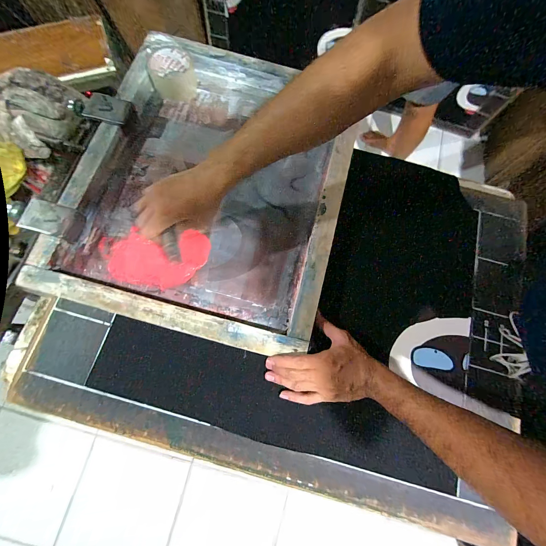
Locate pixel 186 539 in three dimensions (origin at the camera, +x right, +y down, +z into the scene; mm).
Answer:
(-354, 1089, 1084)

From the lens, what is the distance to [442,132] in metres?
1.42

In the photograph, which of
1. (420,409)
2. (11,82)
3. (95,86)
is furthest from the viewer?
(95,86)

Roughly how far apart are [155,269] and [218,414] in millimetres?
263

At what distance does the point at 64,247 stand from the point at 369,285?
0.59 meters

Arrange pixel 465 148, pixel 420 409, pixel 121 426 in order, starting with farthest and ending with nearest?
pixel 465 148
pixel 121 426
pixel 420 409

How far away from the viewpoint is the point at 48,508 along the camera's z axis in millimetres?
1037

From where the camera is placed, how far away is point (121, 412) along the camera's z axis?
16.05 inches

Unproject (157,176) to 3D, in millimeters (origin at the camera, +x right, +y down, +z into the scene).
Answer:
(-226, -187, 518)

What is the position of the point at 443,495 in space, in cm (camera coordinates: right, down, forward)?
(26.2, 34.1, 40.7)

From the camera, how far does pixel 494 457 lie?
262 mm

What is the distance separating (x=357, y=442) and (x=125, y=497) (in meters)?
1.22

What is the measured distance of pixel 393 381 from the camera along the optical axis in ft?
1.23

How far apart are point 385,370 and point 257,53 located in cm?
185.8

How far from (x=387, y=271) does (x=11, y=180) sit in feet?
2.46

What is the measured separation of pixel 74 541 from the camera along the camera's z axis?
1014 millimetres

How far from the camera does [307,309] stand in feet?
1.40

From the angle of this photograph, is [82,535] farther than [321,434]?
Yes

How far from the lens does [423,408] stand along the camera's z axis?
0.33 m

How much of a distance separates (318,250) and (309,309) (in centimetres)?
10.4

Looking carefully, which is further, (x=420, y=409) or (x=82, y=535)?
(x=82, y=535)

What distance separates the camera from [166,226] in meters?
0.36
